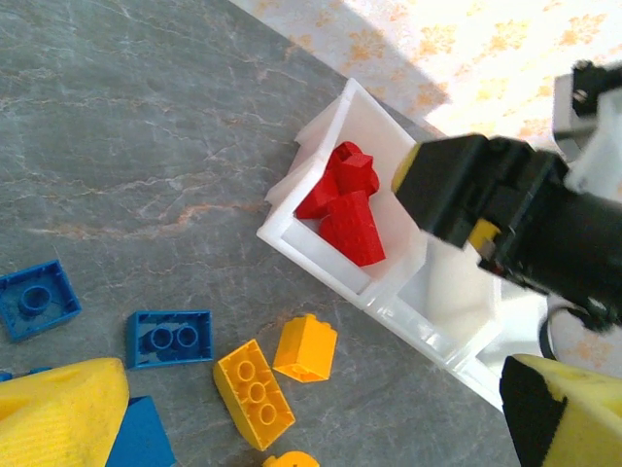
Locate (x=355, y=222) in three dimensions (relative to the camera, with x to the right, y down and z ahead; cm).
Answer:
(4.2, -1.0, 32.6)

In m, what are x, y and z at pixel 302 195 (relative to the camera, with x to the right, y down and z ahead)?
(-0.003, -0.030, 0.290)

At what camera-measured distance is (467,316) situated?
39.0 cm

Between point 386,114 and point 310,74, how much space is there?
0.447 ft

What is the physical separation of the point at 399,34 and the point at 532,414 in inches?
20.65

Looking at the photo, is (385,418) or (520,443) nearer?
(520,443)

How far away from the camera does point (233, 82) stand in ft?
1.25

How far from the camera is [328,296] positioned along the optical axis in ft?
1.17

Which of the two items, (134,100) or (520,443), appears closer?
(520,443)

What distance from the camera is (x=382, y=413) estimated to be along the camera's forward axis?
34.6cm

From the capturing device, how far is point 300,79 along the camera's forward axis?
452mm

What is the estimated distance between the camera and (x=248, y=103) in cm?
38.1

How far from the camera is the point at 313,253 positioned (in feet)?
1.02

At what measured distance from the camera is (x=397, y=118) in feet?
1.90

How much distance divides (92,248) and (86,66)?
0.14 m

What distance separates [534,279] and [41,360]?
0.27 metres

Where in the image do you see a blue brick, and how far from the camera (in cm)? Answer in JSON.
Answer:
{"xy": [170, 338], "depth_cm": 23.3}

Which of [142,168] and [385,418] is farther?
[385,418]
